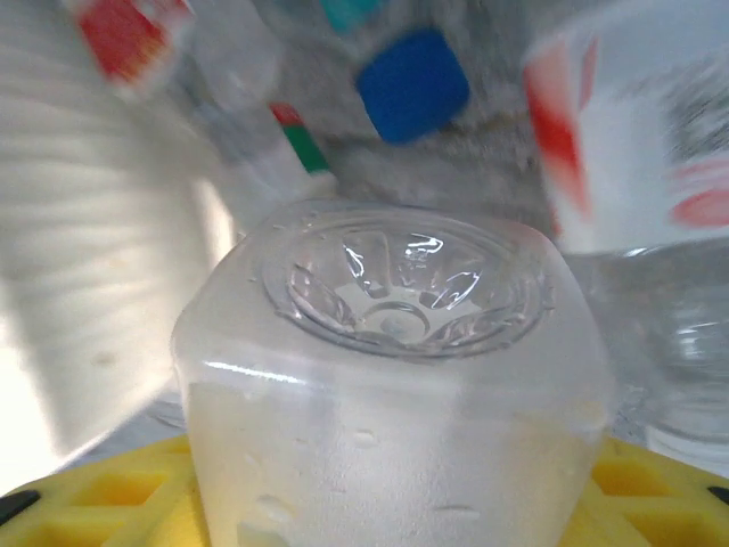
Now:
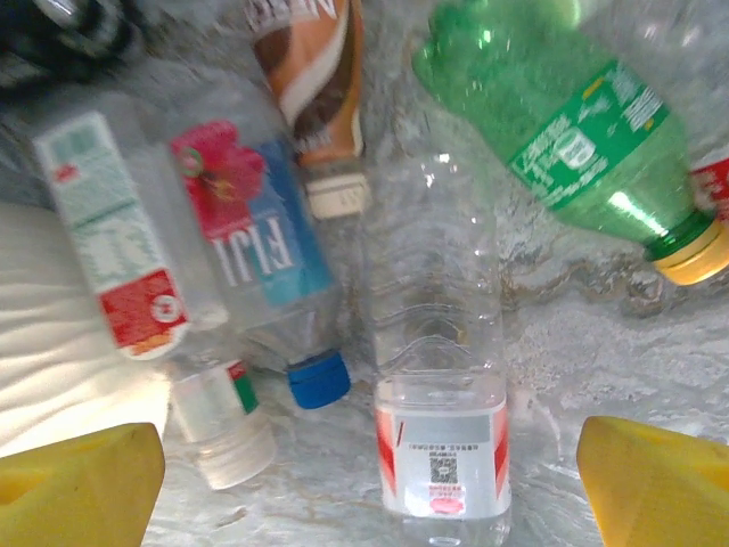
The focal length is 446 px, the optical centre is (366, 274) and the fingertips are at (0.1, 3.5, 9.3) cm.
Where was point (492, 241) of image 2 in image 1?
out of view
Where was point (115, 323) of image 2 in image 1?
[98, 47]
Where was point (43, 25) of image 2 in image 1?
out of view
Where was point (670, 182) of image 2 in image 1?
out of view
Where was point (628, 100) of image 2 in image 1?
out of view
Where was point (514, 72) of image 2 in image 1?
out of view
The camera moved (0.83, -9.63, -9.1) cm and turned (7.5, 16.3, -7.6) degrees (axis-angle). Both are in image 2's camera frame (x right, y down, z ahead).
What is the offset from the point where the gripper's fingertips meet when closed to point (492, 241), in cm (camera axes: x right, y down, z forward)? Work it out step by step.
Same point in image 1: out of view, so can't triangulate
Depth by eye ≈ 23.8 cm
Right of the camera = (x − centre x) × depth / focal length = (492 − 366) × 23.8 / 446 = 6.7 cm
Down from the camera = (y − centre y) × depth / focal length = (241 − 274) × 23.8 / 446 = -1.8 cm
From the fingertips = (right, down, depth) − fingertips = (6.7, -1.8, 23.8) − (0.1, 3.5, 9.3) = (6.6, -5.3, 14.5) cm
Between the fingers? no
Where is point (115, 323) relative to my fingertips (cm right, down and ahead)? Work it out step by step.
Same point in image 1: (98, 47)
Lens distortion: small
With the camera's turn undone = (98, 47) rotated by (-7.5, -16.3, 7.6) degrees = (-48, 26)
Disparity in y = 26 − 323 = -297 px
Pixels from centre = 26 − 274 = -248 px
Depth = (focal length × move down − pixels from centre × move ahead) / disparity = (446 × (-9.63) − (-248) × (-9.1)) / (-297) = (-4294.98 − 2256.8) / (-297) = -6551.78 / (-297) = 22.1 cm
Right of the camera = (x − centre x) × depth / focal length = (115 − 366) × 22.1 / 446 = -12.4 cm
Down from the camera = (y − centre y) × depth / focal length = (323 − 274) × 22.1 / 446 = 2.4 cm
From the fingertips = (right, down, depth) − fingertips = (-12.4, 2.4, 22.1) − (0.1, 3.5, 9.3) = (-12.5, -1.1, 12.8) cm
Between the fingers? no
